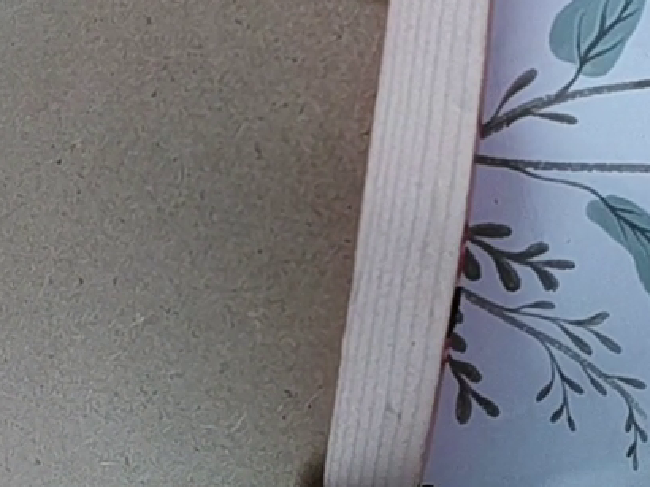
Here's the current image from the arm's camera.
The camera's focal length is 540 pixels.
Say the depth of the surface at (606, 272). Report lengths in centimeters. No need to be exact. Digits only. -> 9
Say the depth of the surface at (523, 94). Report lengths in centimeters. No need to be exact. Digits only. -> 9
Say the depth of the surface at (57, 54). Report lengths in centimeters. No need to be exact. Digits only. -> 11
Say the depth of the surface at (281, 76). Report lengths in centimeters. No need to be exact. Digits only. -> 10
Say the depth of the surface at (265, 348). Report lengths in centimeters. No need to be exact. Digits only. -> 10
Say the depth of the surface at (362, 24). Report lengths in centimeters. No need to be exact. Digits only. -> 10
